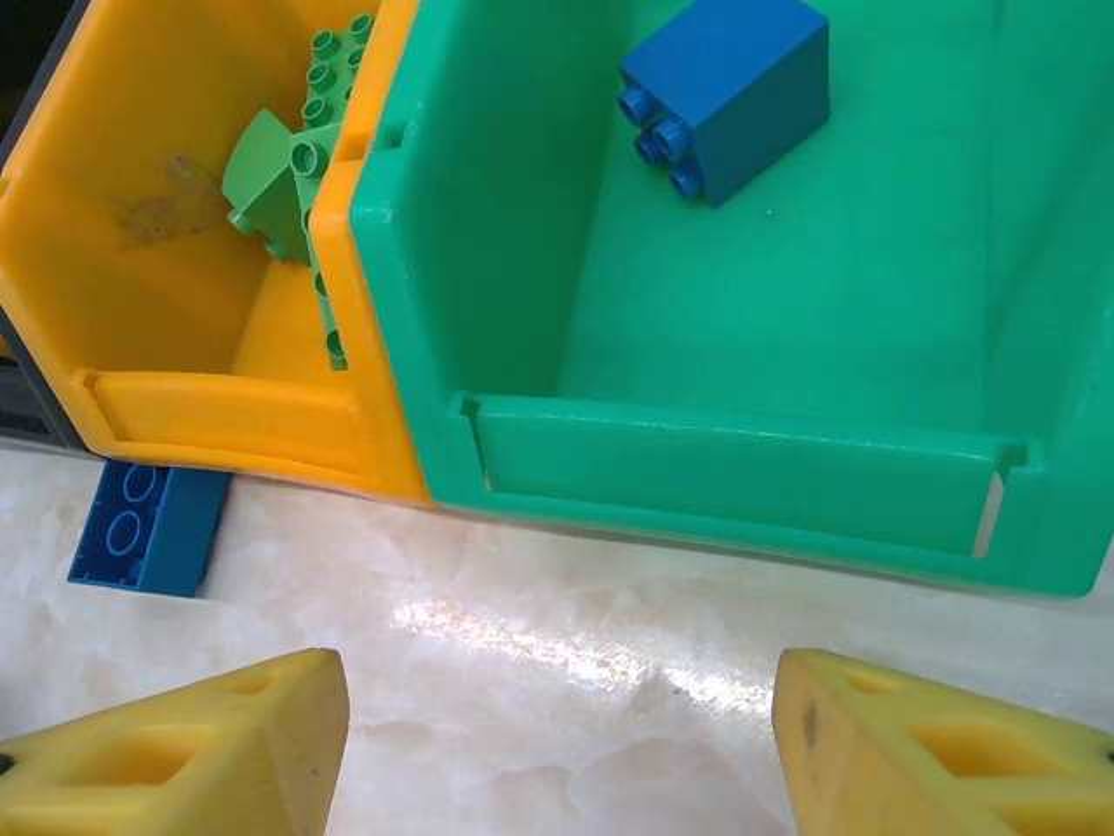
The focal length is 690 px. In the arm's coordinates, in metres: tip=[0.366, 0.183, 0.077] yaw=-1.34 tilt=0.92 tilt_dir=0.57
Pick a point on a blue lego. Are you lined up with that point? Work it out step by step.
Blue lego: at (152, 523)
Spot straight below the gripper: (678, 693)
Offset right in the image: about -0.148 m
Offset up in the image: about 0.047 m
Image right, in the arm's axes = (cos(yaw), sin(yaw)) = (cos(-1.34), sin(-1.34)) = (0.229, -0.973)
Image up, in the arm's axes = (-sin(yaw), cos(yaw)) = (0.973, 0.229)
Move = offset right * image right + offset up * image up = -0.148 * (0.229, -0.973) + 0.047 * (0.973, 0.229) = (0.012, 0.155) m
New position = tip + move = (0.366, 0.183) + (0.012, 0.155) = (0.378, 0.338) m
Length of the move = sqrt(0.012^2 + 0.155^2) = 0.155 m
Lined up (within 0.02 m)? 0.155 >= 0.02, so no
